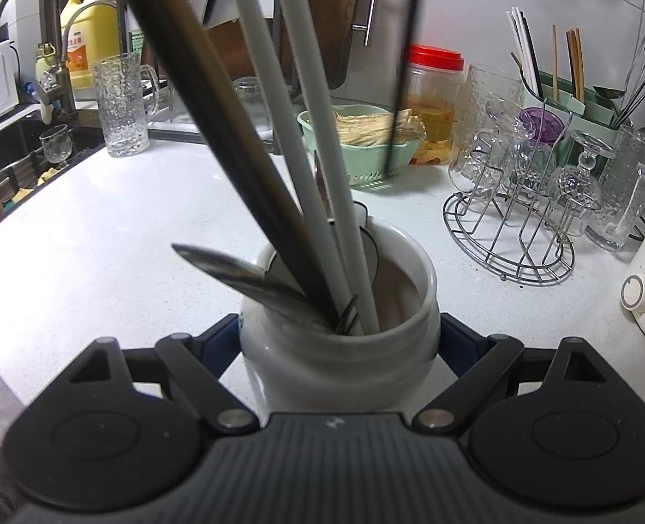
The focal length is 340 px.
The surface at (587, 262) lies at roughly 31.6 cm from the camera.
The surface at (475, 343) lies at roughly 9.4 cm from the camera.
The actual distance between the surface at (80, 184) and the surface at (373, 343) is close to 48.4 cm.
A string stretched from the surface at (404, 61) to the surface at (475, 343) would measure 42.7 cm.
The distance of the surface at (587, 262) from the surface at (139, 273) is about 48.0 cm.
